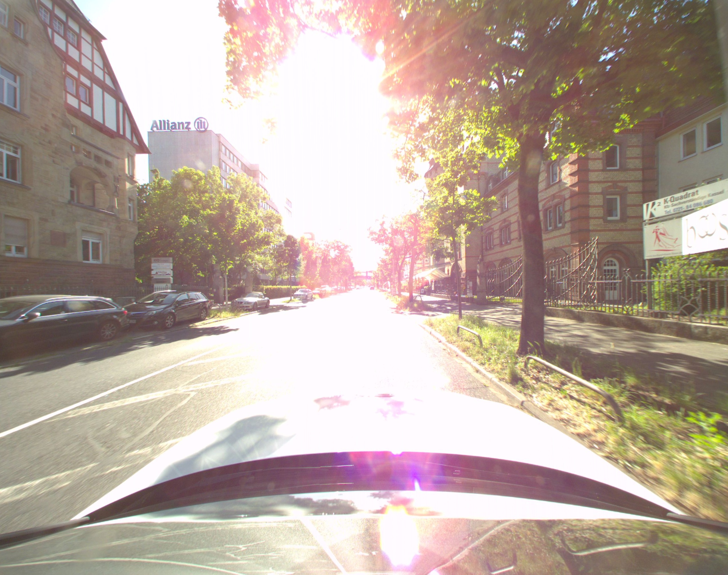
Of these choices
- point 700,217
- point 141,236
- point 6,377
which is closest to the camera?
point 6,377

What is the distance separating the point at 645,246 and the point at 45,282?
26.0 meters

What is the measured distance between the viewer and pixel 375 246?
29.0 m

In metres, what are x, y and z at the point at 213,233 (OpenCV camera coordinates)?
(-9.33, -3.11, 16.30)

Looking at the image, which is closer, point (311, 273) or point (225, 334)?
point (225, 334)

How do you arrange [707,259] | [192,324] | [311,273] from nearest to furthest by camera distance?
[707,259]
[192,324]
[311,273]

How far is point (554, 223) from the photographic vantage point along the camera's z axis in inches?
749

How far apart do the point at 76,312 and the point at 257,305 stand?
12.1 metres

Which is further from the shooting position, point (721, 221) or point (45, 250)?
point (45, 250)

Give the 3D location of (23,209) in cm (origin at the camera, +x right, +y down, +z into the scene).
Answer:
(-1702, -371, 1341)

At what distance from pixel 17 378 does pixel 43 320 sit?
3045 millimetres

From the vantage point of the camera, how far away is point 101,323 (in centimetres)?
864

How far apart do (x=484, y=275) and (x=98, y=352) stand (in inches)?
682

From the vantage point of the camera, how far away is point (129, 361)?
5.87 m

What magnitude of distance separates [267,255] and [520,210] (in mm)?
35789

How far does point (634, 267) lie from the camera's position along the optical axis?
16687mm

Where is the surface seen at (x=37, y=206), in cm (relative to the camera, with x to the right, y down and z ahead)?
(-1709, -405, 1403)

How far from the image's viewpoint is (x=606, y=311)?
8333mm

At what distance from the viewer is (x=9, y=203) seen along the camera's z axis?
42.3 feet

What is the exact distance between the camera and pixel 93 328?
8358mm

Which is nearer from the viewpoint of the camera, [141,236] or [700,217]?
[700,217]

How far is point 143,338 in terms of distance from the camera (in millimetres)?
9162

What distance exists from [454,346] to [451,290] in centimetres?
1817
